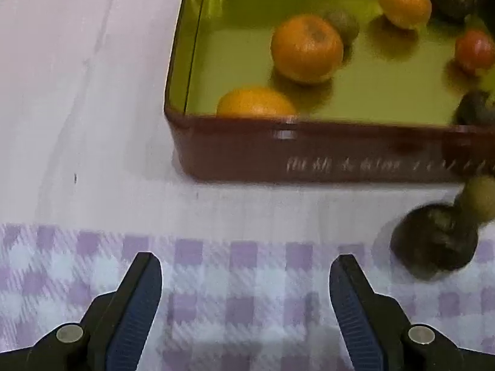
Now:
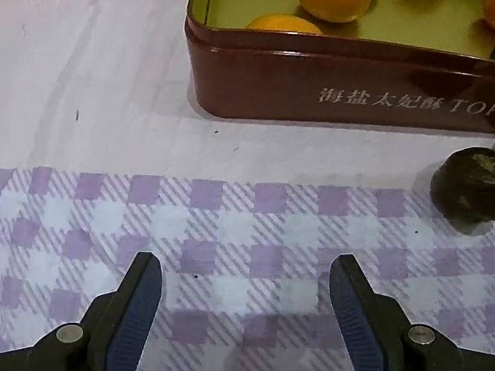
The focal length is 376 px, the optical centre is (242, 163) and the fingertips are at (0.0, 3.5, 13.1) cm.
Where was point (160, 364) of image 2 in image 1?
out of view
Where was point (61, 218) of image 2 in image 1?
[65, 271]
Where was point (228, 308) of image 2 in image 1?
[208, 348]
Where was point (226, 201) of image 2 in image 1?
[205, 258]
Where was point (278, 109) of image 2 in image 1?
[252, 174]
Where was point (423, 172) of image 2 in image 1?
[386, 226]
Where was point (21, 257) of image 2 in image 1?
[31, 304]
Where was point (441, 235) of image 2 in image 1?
[398, 284]
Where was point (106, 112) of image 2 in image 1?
[101, 175]
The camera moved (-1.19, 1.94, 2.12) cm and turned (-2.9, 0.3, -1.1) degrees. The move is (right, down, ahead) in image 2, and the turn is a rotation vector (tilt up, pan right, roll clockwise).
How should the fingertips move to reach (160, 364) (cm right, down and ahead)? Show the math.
Same point in image 1: out of view, so can't triangulate
Depth by eye: about 12.0 cm
Right of the camera: about -3.0 cm
Down from the camera: about 7.3 cm
From the fingertips = (right, down, depth) - fingertips = (-3.0, 7.3, 12.0) - (0.0, 3.5, 13.1) = (-3.0, 3.8, -1.1) cm
Would closing now pinch that exact spot? no
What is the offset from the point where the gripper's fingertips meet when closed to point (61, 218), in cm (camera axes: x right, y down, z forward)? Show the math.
Same point in image 1: (65, 271)
Lens distortion: too large to triangulate
Depth by eye: about 14.4 cm
Right of the camera: about -7.7 cm
Down from the camera: about 2.3 cm
From the fingertips = (right, down, depth) - fingertips = (-7.7, 2.3, 14.4) - (0.0, 3.5, 13.1) = (-7.7, -1.2, 1.3) cm
Would closing now pinch that exact spot? no
